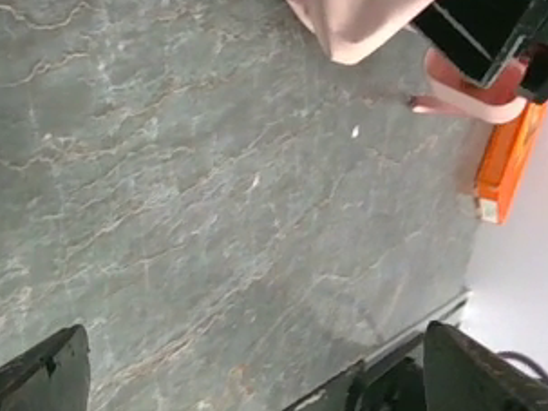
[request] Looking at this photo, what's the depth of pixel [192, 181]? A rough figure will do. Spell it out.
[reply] twenty-three centimetres
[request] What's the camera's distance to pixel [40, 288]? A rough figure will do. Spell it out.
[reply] eighteen centimetres
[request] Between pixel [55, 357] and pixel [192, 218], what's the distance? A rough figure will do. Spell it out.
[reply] twelve centimetres
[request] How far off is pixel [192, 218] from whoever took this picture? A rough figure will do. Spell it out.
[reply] twenty-four centimetres
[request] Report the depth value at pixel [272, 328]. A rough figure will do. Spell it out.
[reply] thirty-three centimetres
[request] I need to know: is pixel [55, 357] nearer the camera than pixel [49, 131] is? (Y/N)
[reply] Y
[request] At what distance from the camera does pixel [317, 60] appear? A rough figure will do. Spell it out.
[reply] twenty-nine centimetres
